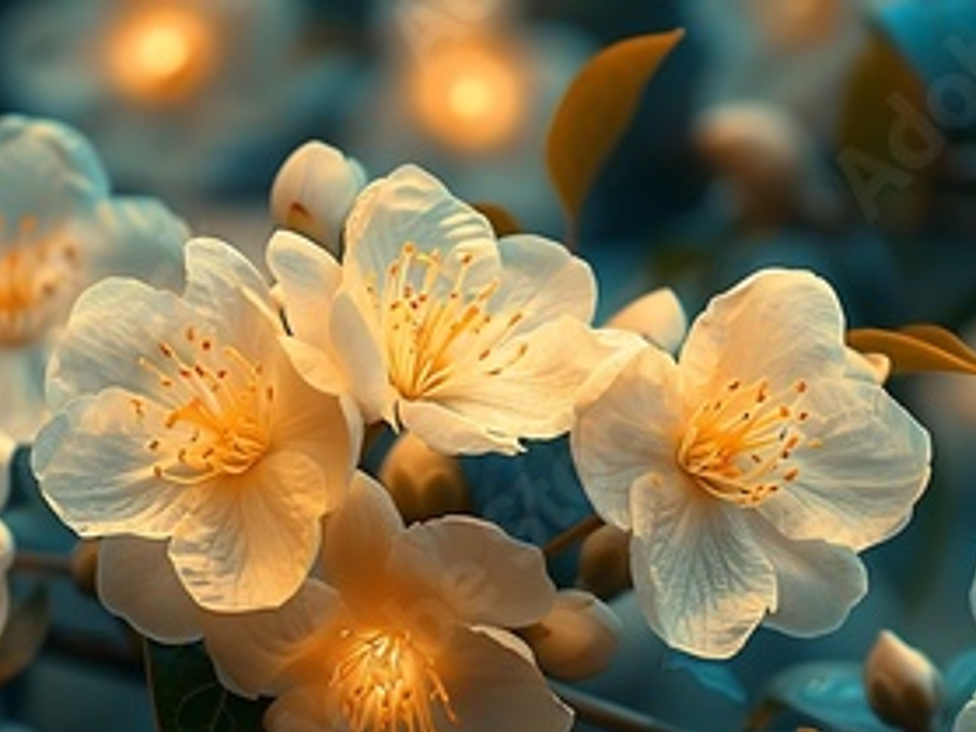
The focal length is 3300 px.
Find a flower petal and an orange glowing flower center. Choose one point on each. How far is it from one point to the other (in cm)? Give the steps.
Flower petal: at (697, 569), depth ≈ 33.4 cm
Orange glowing flower center: at (208, 411), depth ≈ 33.4 cm
Offset in the image plane ≈ 5.2 cm
Depth offset = 33.4 - 33.4 = 0.0 cm
Straight-line distance = √(offset in the image plane² + depth offset²) = √(5.2² + 0.0²) = 5.2 cm
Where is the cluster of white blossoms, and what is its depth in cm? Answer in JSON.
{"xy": [390, 600], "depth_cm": 33.5}
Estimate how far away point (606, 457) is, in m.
0.331
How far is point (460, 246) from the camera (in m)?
0.342
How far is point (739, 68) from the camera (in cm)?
50.0
